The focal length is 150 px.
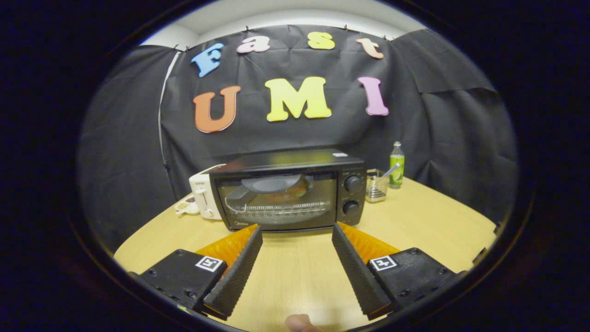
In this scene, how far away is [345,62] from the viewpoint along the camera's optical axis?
0.67 metres

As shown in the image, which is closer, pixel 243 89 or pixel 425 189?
pixel 425 189

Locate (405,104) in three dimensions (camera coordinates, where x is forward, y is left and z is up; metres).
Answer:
(0.695, -0.694, 0.505)

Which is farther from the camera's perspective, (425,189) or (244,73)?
(244,73)

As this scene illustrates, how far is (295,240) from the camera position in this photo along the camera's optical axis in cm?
29.8

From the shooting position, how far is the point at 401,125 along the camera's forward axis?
0.72m

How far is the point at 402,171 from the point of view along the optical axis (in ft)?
1.60

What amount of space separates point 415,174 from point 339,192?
84.8cm

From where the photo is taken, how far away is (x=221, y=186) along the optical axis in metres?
0.28

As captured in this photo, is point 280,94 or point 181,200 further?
point 280,94

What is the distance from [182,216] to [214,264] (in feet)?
1.69

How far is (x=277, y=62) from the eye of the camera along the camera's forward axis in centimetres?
65.5

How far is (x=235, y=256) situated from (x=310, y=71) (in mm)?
955

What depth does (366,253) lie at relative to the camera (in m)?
0.09

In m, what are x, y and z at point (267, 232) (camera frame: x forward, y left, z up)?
(0.300, 0.069, -0.151)

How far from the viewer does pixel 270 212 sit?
0.29 m

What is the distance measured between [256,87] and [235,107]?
17.1cm

